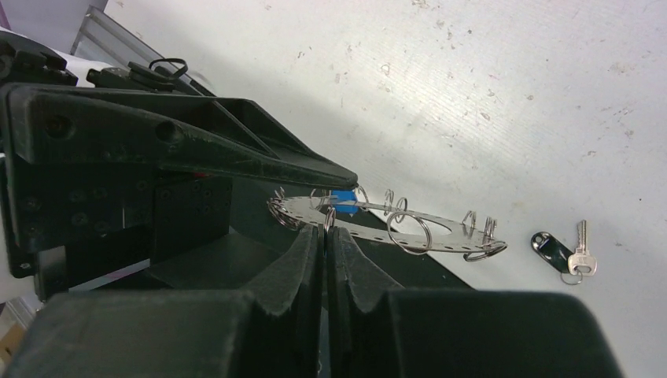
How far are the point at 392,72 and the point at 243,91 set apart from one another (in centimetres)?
20.3

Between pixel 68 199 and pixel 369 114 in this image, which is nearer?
pixel 68 199

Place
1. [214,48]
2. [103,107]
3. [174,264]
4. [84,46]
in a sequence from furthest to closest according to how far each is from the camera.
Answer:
1. [84,46]
2. [214,48]
3. [174,264]
4. [103,107]

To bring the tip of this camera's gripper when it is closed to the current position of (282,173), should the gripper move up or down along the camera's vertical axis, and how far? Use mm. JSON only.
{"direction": "up", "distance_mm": 24}

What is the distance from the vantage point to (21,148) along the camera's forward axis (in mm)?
106

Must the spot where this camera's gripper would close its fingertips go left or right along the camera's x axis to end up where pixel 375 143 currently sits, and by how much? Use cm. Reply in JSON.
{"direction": "right", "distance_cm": 5.5}

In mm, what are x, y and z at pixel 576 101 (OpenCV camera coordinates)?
(239, -85, 328)

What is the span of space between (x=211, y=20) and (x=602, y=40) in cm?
46.6

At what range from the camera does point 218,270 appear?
167mm

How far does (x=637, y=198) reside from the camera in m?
0.313

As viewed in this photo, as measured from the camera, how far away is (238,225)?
46.5 cm

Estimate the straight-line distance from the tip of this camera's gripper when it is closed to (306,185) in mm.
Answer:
21

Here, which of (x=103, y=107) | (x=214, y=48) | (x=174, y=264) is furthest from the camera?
(x=214, y=48)

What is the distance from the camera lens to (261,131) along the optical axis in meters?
0.180

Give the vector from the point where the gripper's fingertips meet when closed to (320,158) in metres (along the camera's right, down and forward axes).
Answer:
(-0.002, -0.032, 0.014)

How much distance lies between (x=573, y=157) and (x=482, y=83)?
4.55 inches

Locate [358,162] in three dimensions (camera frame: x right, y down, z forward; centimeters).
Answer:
(3.2, -3.1, 40.8)

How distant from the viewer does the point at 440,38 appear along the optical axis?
1.222 ft

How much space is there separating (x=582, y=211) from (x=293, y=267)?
13.61 inches

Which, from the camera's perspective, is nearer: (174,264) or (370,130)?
(174,264)

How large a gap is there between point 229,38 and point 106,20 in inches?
9.80

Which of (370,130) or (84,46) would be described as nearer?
(370,130)

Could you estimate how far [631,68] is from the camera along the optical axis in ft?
1.027

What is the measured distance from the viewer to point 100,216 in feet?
0.458

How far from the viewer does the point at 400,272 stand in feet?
1.282

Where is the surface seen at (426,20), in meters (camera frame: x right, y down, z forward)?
(0.106, -0.186, 0.377)

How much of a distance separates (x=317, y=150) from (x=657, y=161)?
0.337m
